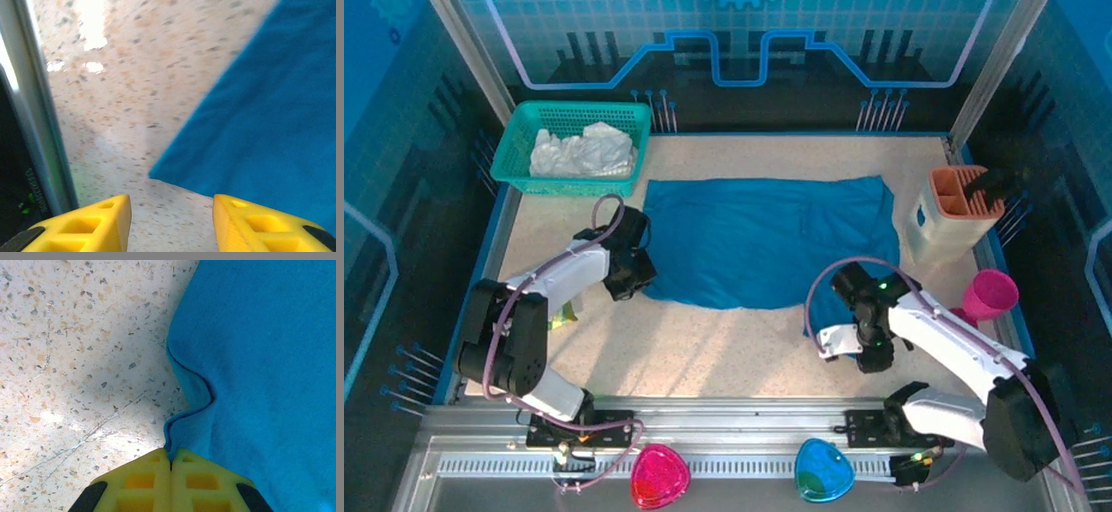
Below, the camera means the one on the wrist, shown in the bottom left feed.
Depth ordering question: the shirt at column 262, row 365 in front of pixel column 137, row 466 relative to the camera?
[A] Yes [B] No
[B] No
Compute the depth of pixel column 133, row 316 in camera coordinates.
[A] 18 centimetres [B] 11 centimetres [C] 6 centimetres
[B] 11 centimetres
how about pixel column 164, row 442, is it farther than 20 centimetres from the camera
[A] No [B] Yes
[A] No
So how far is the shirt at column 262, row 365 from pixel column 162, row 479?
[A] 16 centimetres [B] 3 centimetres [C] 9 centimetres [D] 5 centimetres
[C] 9 centimetres
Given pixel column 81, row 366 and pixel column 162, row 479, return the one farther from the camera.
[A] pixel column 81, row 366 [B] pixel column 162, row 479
[A] pixel column 81, row 366
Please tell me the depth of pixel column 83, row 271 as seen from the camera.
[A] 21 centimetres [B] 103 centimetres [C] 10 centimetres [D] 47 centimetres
[C] 10 centimetres
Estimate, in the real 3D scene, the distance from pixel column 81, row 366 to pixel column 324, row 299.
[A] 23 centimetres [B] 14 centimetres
[B] 14 centimetres
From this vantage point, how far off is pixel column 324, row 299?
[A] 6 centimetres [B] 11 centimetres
[B] 11 centimetres
